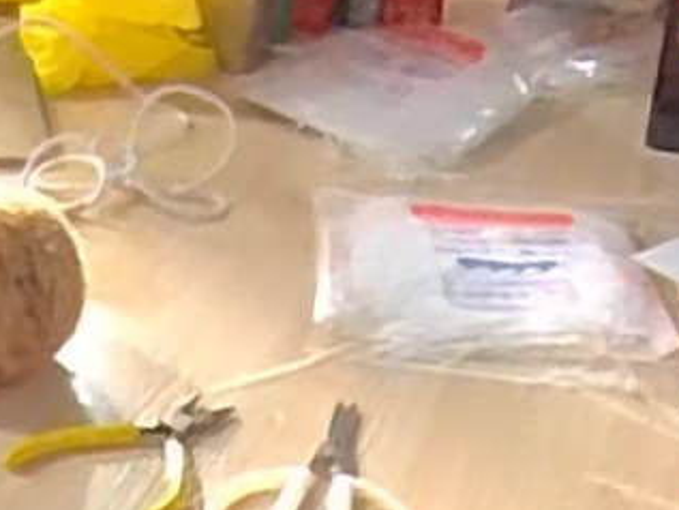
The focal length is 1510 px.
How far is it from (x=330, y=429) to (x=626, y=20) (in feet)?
2.875

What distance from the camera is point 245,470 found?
0.699 metres

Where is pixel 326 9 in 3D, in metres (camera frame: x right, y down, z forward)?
(-0.012, -0.225, 1.383)

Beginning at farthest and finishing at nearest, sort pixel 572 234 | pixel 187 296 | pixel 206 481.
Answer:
1. pixel 572 234
2. pixel 187 296
3. pixel 206 481

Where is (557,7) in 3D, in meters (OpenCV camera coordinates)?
(0.216, -0.245, 1.506)

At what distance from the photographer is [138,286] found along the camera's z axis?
870 mm

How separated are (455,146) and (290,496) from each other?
486 mm

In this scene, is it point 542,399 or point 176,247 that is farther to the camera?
point 176,247

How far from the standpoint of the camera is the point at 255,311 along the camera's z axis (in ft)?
2.809

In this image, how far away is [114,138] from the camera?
1038 millimetres

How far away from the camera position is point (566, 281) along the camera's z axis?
90.7 cm

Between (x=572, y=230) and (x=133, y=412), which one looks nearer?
(x=133, y=412)

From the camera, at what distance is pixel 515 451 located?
2.491 feet

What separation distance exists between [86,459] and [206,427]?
0.064 meters

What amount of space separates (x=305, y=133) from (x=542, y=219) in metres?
0.232

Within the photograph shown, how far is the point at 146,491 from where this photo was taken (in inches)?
26.93

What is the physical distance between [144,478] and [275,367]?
5.26 inches

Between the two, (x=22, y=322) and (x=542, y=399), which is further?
(x=542, y=399)

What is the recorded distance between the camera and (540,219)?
0.975 metres

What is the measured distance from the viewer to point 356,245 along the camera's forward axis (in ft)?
3.066

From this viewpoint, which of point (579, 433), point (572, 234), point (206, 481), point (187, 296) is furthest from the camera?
point (572, 234)

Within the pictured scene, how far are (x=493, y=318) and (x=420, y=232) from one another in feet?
0.324

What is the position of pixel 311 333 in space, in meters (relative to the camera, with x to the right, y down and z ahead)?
(-0.016, 0.043, 0.840)
